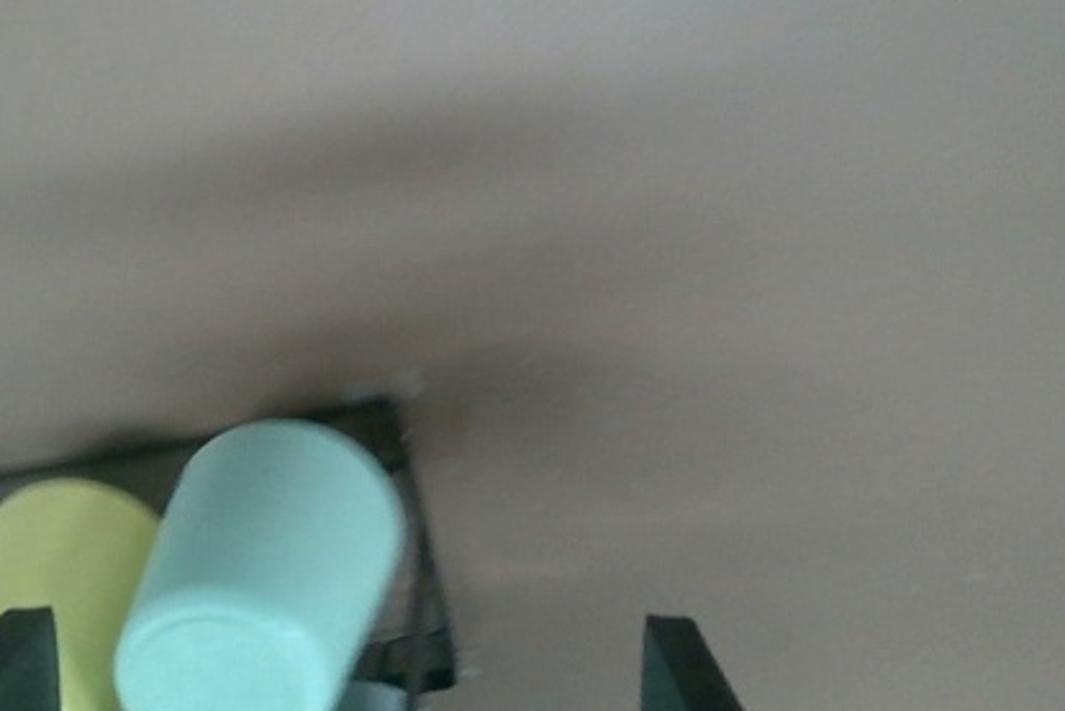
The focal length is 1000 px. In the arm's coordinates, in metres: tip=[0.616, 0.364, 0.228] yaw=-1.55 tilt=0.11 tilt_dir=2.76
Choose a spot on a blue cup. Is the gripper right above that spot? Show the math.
Blue cup: at (283, 527)
Where the gripper would land: (417, 300)
Offset right in the picture ≈ -0.032 m
Offset up in the picture ≈ -0.031 m
Picture right, in the arm's axes = (cos(yaw), sin(yaw)) = (cos(-1.55), sin(-1.55)) = (0.021, -1.000)
Picture up, in the arm's axes = (-sin(yaw), cos(yaw)) = (1.000, 0.021)
Move = offset right * picture right + offset up * picture up = -0.032 * (0.021, -1.000) + (-0.031) * (1.000, 0.021) = (-0.032, 0.031) m
Goal = tip + move = (0.616, 0.364) + (-0.032, 0.031) = (0.584, 0.395) m
Distance to move = sqrt((-0.032)^2 + 0.031^2) = 0.045 m
Lined up (within 0.02 m)? 0.045 >= 0.02, so no
